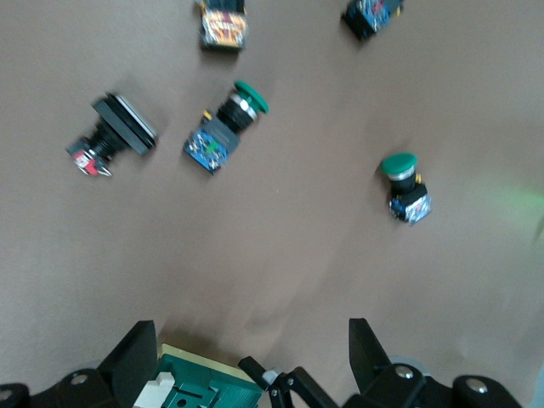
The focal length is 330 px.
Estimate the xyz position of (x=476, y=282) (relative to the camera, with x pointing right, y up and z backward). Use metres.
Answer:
(0.300, -0.114, -0.483)

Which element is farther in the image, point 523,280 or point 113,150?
point 523,280

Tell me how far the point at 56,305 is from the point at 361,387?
0.283 metres

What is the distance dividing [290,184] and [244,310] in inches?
5.72

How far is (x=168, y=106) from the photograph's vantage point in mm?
283

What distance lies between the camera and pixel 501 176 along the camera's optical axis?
447mm

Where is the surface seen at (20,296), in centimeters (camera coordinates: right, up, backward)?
(-21.7, -7.8, -27.9)

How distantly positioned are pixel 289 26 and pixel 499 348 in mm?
590

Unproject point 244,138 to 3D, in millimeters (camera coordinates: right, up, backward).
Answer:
(-28, 64, -312)

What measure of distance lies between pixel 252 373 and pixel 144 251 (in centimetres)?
17.2

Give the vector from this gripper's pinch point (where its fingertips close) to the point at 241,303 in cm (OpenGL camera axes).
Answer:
(-2.4, -4.7, -19.1)

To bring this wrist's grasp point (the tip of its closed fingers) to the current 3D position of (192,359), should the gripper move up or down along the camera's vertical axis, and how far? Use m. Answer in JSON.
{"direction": "down", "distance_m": 0.100}

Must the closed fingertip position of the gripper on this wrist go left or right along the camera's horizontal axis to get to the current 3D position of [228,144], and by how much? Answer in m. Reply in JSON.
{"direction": "left", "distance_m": 0.028}

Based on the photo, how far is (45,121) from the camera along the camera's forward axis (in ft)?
0.838

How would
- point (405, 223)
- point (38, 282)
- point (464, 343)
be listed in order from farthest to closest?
point (464, 343)
point (405, 223)
point (38, 282)

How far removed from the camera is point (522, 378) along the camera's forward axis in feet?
1.909

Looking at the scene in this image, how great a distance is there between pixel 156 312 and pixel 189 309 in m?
0.031

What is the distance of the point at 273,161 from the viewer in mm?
329

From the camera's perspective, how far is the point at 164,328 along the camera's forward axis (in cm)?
33.0

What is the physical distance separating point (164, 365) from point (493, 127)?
476 millimetres

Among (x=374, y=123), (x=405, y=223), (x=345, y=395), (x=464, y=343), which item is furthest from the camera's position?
(x=464, y=343)

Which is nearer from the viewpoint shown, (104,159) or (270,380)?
(104,159)

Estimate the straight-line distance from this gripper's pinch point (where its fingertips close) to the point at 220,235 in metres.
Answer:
0.172

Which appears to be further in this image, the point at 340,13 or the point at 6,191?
the point at 340,13

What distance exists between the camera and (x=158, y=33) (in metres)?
0.268

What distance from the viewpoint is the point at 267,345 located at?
1.245ft

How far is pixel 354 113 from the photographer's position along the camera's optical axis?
1.138 ft
